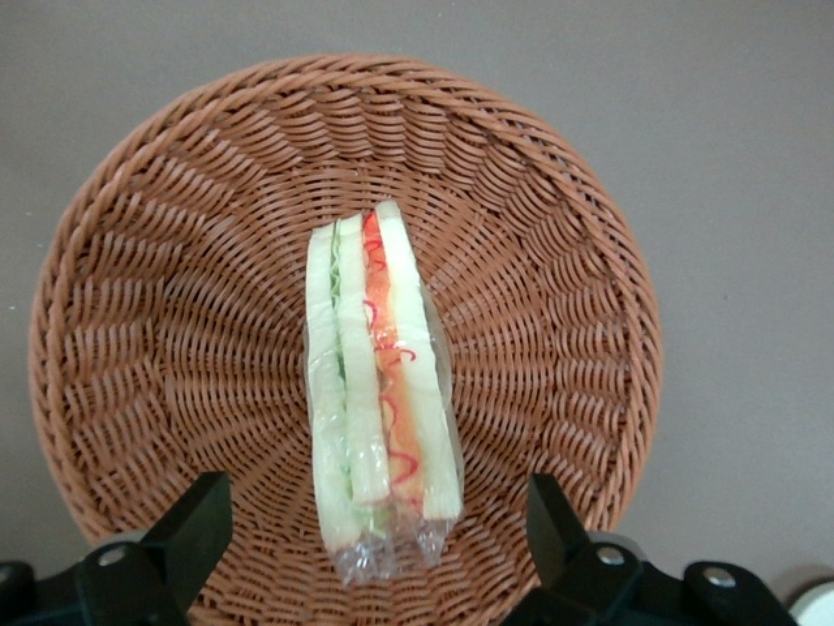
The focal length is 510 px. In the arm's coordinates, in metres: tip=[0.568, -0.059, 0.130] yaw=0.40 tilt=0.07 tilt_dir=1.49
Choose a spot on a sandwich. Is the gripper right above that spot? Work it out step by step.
Sandwich: pixel (381, 390)
Where the gripper would land: (383, 478)
Offset right in the picture: about -0.001 m
Offset up in the picture: about 0.025 m
Picture right, in the arm's axes = (cos(yaw), sin(yaw)) = (cos(0.40), sin(0.40)) = (0.921, 0.389)
Picture up, in the arm's axes = (-sin(yaw), cos(yaw)) = (-0.389, 0.921)
Move = offset right * picture right + offset up * picture up = -0.001 * (0.921, 0.389) + 0.025 * (-0.389, 0.921) = (-0.011, 0.023) m
New position = tip + move = (0.568, -0.059) + (-0.011, 0.023) = (0.557, -0.036) m
Distance to move = sqrt((-0.011)^2 + 0.023^2) = 0.025 m
Lined up (within 0.02 m)? 0.025 >= 0.02, so no
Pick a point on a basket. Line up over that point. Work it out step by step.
Basket: pixel (157, 326)
Where the gripper would land: (383, 478)
Offset right in the picture: about -0.126 m
Offset up in the picture: about 0.039 m
Picture right, in the arm's axes = (cos(yaw), sin(yaw)) = (cos(0.40), sin(0.40)) = (0.921, 0.389)
Picture up, in the arm's axes = (-sin(yaw), cos(yaw)) = (-0.389, 0.921)
Move = offset right * picture right + offset up * picture up = -0.126 * (0.921, 0.389) + 0.039 * (-0.389, 0.921) = (-0.131, -0.013) m
New position = tip + move = (0.568, -0.059) + (-0.131, -0.013) = (0.437, -0.072) m
Distance to move = sqrt((-0.131)^2 + (-0.013)^2) = 0.132 m
Lined up to begin with (within 0.02 m)? 0.132 >= 0.02, so no
